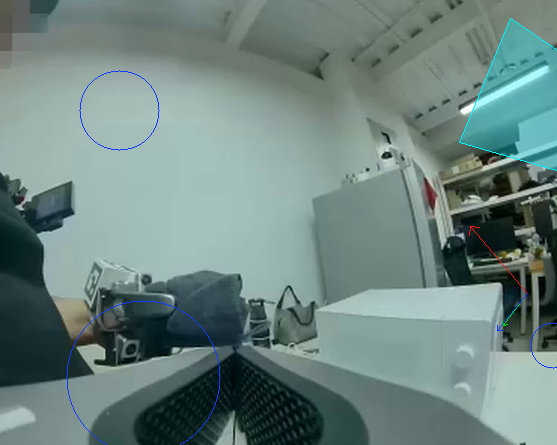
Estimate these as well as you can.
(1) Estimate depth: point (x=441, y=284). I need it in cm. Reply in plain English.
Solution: It's about 92.1 centimeters away.
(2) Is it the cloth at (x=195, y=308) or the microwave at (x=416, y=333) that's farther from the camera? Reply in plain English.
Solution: Probably the microwave.
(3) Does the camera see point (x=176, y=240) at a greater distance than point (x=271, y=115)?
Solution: Nope
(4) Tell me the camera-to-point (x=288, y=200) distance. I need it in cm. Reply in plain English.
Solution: Roughly 136.0 centimeters.
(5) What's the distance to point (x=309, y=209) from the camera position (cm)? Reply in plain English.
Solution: It's 143.8 centimeters away.
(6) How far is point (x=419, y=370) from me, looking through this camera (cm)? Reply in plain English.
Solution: Close to 40.4 centimeters.
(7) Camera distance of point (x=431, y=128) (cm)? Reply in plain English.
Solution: 326.4 centimeters from the camera.
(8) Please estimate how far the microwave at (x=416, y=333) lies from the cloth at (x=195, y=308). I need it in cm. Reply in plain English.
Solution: Around 44.2 centimeters.
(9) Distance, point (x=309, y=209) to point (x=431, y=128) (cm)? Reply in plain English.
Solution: The distance is about 322.5 centimeters.
